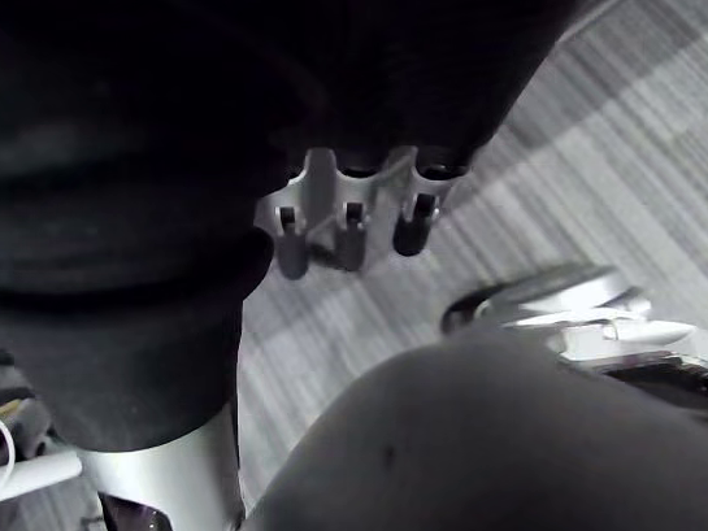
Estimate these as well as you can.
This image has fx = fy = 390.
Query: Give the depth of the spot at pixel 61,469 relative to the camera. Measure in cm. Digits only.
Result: 69.6
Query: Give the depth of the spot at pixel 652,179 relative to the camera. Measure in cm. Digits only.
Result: 52.3
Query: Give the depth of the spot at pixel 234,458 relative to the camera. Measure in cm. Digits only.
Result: 8.5
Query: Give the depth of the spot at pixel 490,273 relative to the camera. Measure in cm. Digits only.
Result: 57.8
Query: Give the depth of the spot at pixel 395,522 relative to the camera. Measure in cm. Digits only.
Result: 9.5
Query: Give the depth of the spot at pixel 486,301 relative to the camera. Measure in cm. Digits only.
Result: 56.9
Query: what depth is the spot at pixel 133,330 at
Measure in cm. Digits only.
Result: 5.5
